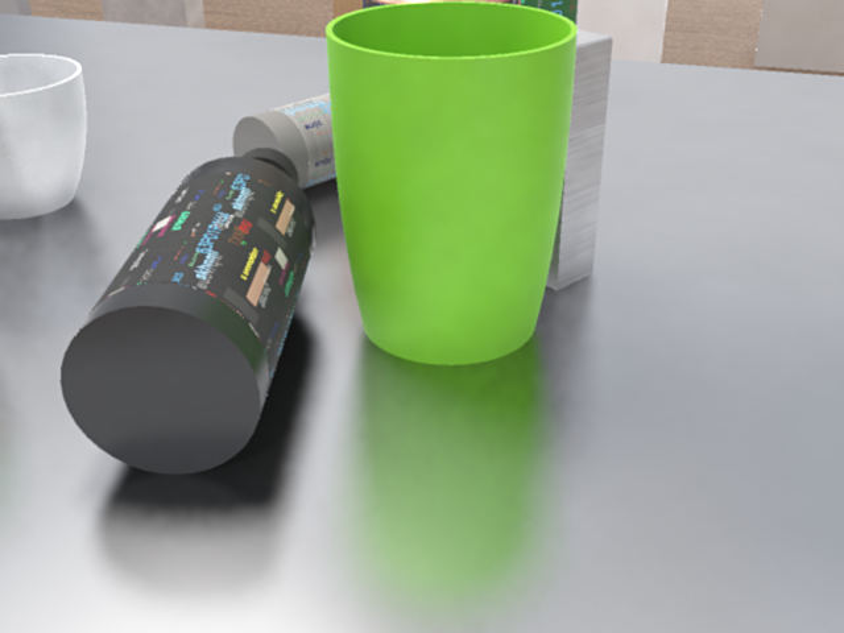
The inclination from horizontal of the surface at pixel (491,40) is 90°.
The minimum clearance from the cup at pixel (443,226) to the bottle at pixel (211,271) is 0.6 inches.
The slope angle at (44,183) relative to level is 72°.
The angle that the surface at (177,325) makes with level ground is 90°.
